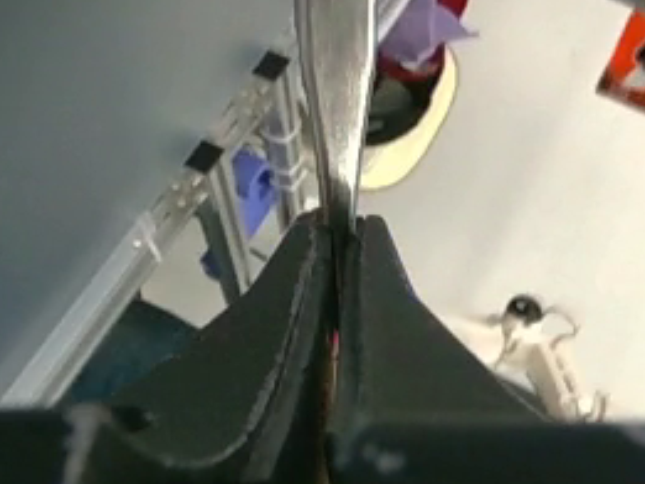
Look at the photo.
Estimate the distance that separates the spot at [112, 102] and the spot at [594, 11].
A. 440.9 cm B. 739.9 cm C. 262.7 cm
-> C
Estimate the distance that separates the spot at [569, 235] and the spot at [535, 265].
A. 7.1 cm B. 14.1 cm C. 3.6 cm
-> B
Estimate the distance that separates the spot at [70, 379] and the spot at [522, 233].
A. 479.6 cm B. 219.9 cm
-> B
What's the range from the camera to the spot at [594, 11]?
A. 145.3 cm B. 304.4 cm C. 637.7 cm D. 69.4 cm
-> B
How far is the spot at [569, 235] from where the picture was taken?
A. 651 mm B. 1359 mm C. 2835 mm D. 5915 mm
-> C
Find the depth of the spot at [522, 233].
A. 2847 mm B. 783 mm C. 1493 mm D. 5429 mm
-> A
